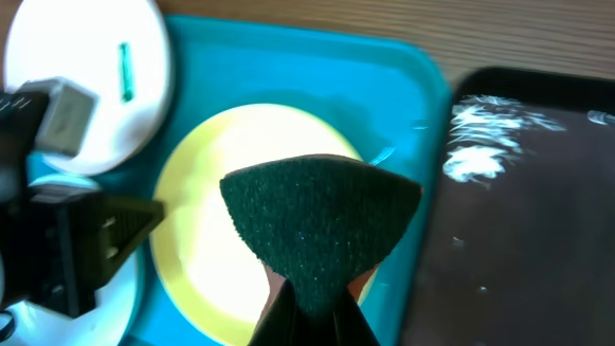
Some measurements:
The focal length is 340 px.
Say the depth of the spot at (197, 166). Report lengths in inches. About 11.7 in.
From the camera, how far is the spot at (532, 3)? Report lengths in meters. 0.231 m or so.
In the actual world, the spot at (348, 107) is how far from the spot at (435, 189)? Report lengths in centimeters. It comes to 8.8 cm.
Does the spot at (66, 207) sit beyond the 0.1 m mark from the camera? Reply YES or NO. YES
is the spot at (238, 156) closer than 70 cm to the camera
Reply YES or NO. YES
